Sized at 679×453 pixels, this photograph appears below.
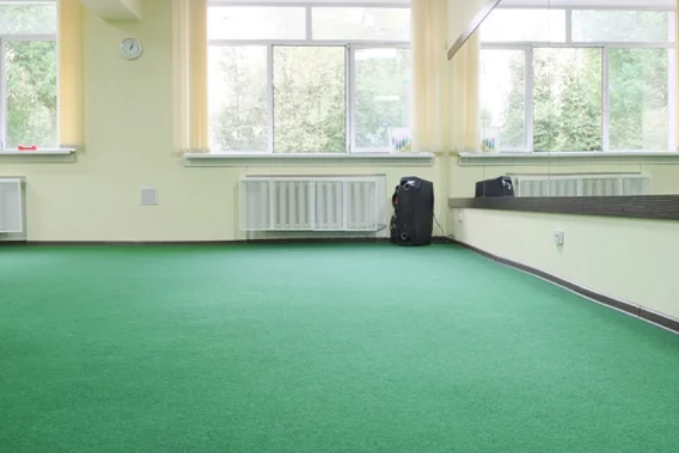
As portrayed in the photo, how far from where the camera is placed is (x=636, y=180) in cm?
271

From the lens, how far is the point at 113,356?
1.99 metres

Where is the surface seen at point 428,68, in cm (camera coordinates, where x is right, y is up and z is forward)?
(93, 166, 641)

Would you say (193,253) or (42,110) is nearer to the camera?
(193,253)

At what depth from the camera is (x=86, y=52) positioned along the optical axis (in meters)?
6.42

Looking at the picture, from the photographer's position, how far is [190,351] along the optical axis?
206 centimetres

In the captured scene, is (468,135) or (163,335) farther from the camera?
(468,135)

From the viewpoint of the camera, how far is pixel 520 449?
123 centimetres

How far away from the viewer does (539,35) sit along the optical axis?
3989 mm

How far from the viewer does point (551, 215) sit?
3.63 metres

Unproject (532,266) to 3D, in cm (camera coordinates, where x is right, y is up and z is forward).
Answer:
(125, -26, 396)

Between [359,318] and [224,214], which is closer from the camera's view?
[359,318]

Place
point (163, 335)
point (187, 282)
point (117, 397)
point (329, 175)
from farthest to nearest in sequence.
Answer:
point (329, 175)
point (187, 282)
point (163, 335)
point (117, 397)

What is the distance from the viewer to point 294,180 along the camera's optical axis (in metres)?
6.41

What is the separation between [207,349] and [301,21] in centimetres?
525

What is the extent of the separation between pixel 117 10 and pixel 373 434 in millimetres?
5873

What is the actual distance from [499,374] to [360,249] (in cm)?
404

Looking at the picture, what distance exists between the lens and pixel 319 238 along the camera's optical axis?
663 cm

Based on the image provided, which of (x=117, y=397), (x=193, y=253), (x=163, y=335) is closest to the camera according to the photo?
(x=117, y=397)

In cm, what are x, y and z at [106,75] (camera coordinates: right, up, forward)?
(-242, 157, 645)

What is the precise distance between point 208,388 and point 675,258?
1779 mm

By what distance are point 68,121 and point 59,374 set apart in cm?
521

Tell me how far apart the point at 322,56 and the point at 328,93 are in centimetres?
40
